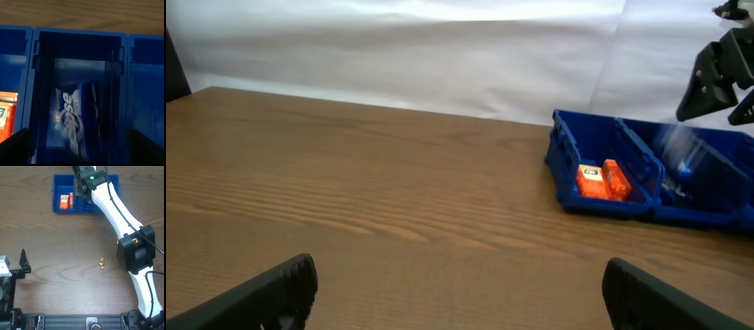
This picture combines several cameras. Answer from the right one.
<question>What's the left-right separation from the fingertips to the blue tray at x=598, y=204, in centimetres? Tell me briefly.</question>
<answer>Approximately 16.0 cm right.</answer>
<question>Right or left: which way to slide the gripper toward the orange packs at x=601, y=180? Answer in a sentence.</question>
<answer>I'd say right.</answer>
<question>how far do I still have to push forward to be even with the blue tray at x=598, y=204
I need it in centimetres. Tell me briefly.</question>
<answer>24.1 cm.</answer>
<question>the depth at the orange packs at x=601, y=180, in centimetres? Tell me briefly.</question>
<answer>39.3 cm from the camera.</answer>
